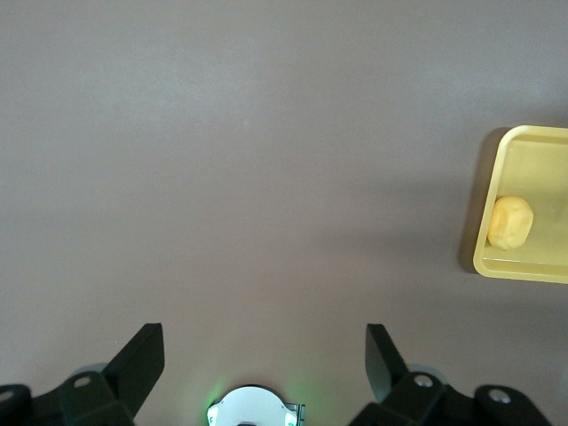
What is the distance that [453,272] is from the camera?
625 mm

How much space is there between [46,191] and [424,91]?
2.246 ft

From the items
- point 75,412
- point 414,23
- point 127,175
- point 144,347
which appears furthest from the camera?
point 127,175

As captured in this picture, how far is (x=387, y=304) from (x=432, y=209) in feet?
0.65

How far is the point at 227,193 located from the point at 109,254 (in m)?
0.26

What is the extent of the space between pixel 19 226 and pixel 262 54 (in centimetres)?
54.8

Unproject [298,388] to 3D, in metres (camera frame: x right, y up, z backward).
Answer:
(0.024, -0.350, -0.699)

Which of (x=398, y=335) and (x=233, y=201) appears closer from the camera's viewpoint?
(x=233, y=201)

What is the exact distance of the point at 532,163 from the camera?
57.8 cm

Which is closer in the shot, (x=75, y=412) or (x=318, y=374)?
(x=75, y=412)

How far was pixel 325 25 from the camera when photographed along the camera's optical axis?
53.8 centimetres

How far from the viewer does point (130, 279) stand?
0.66m

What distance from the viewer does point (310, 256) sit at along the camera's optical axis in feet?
2.07

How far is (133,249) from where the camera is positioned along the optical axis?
0.64 metres

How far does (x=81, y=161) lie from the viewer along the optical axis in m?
0.61

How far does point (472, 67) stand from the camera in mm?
543

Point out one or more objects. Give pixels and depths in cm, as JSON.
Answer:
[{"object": "tray", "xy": [524, 268], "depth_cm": 61.0}, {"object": "potato", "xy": [511, 222], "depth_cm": 56.0}]

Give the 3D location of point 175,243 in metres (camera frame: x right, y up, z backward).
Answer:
(-0.206, -0.050, -0.636)
